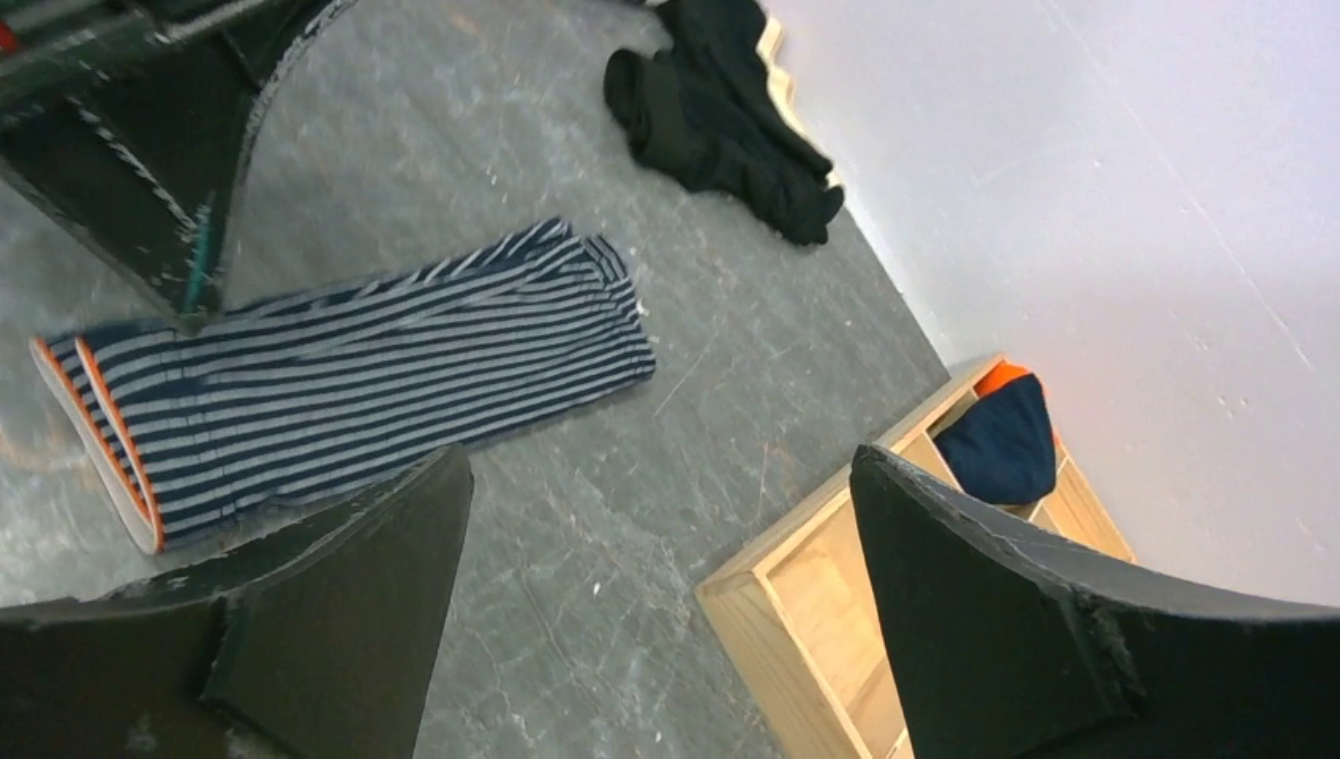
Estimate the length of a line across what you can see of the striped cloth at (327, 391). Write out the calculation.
True span ~ 24.9 cm
Edge pixels: (87, 447), (637, 320)
Span in pixels = sqrt((637 - 87)**2 + (447 - 320)**2) = 564 px
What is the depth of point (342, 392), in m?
0.283
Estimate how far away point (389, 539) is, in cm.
10.6
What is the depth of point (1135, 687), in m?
0.060
